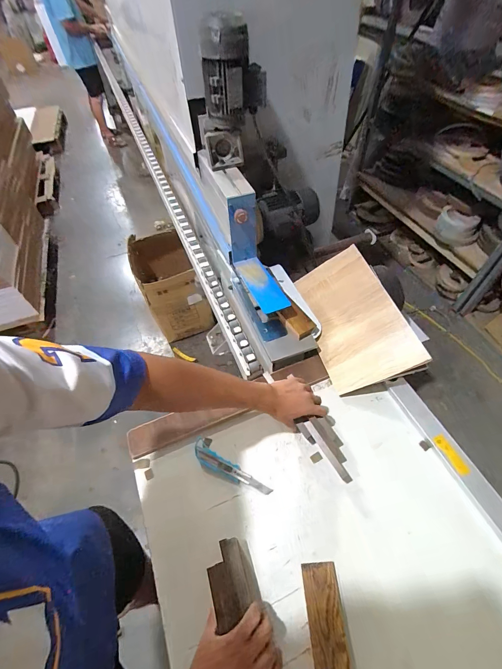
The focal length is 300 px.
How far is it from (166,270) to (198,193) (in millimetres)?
667

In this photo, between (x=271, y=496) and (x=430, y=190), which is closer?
(x=271, y=496)

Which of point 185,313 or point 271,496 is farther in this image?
point 185,313

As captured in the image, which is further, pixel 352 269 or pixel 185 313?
pixel 185 313

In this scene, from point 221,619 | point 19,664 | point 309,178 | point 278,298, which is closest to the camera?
point 19,664

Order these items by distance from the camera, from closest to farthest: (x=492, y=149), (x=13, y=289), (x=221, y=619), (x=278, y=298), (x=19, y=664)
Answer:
1. (x=19, y=664)
2. (x=221, y=619)
3. (x=278, y=298)
4. (x=492, y=149)
5. (x=13, y=289)

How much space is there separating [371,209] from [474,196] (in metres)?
0.846

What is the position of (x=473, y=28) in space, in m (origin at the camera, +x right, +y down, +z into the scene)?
(0.945, -1.302, 1.272)

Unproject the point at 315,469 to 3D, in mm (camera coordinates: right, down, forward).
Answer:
(147, 306, 686)

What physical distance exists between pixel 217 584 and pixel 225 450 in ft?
0.821

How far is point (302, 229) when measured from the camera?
1.060 meters

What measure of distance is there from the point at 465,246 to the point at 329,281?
1.498 metres

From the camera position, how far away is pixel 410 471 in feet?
2.282

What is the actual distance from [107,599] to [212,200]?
140.1 cm

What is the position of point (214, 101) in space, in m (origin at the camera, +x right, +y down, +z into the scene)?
(-0.095, -0.614, 0.790)

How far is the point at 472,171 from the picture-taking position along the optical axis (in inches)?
65.22

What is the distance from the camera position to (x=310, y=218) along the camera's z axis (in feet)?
3.321

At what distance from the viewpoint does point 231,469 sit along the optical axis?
2.235 ft

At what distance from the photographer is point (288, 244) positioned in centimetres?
113.0

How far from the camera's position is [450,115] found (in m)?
1.613

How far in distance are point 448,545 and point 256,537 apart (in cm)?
38.8

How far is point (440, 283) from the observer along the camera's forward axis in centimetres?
206.7

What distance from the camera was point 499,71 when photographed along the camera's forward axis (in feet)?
4.429
